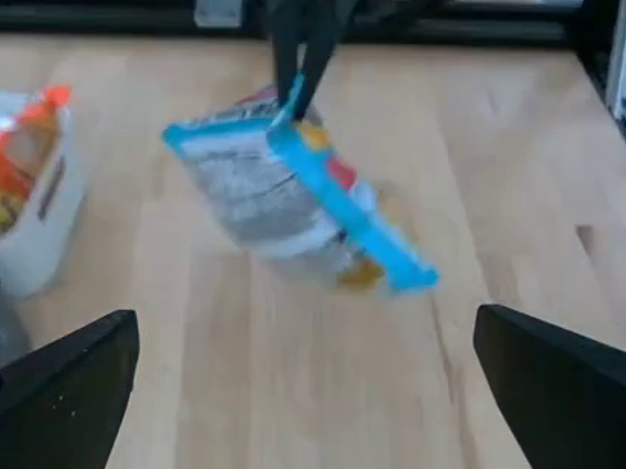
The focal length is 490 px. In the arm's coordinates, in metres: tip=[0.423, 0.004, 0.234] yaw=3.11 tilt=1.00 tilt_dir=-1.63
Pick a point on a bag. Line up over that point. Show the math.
Bag: at (290, 201)
Spot straight below the gripper: below the picture
Gap right in the picture: about 0.005 m
Gap up in the picture: about 0.085 m
Picture right, in the arm's axes = (cos(yaw), sin(yaw)) = (cos(3.11), sin(3.11)) = (-1.000, 0.032)
Picture up, in the arm's axes = (-sin(yaw), cos(yaw)) = (-0.032, -1.000)
Move = gap right * picture right + gap up * picture up = 0.005 * (-1.000, 0.032) + 0.085 * (-0.032, -1.000) = (-0.008, -0.085) m
Goal = tip + move = (0.423, 0.004) + (-0.008, -0.085) = (0.415, -0.081) m
Distance to move = sqrt((-0.008)^2 + (-0.085)^2) = 0.085 m
Lined up before moving (within 0.02 m)? 0.085 >= 0.02, so no
